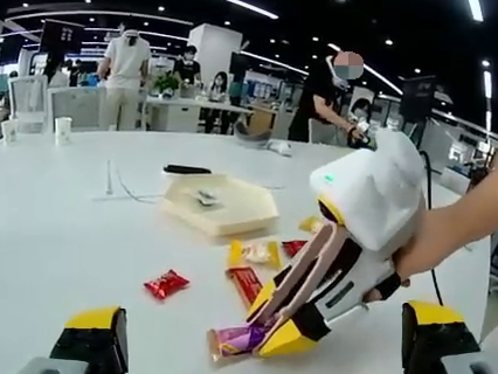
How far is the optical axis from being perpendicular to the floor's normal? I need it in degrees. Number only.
21
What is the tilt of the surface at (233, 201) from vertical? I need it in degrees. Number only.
88
